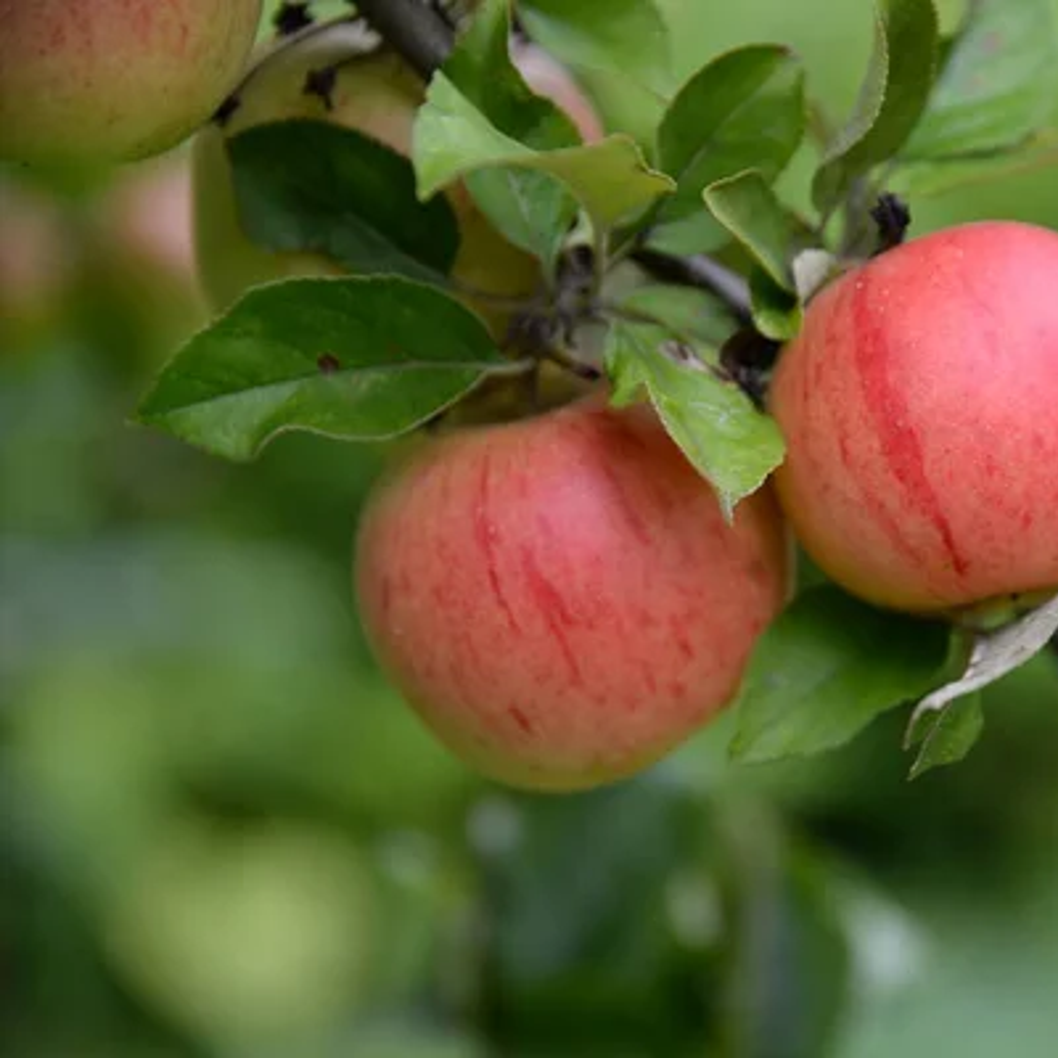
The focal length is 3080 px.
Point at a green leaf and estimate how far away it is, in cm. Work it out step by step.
Position in the image: (321, 366)
Edges: (138, 406), (488, 331)
Apparent size = √((488 - 138)² + (406 - 331)²) = 358 px
Real size ≈ 5.8 cm
Depth = focal length × real size / apparent size = 3080 × 5.8 / 358 = 49.9 cm
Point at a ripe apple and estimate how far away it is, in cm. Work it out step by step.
Position in the image: (564, 593)
Edges: (358, 583), (781, 604)
Apparent size = √((781 - 358)² + (604 - 583)²) = 424 px
Real size ≈ 7.1 cm
Depth = focal length × real size / apparent size = 3080 × 7.1 / 424 = 51.6 cm
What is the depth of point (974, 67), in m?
0.557
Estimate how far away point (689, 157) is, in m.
0.520
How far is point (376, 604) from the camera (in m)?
0.524
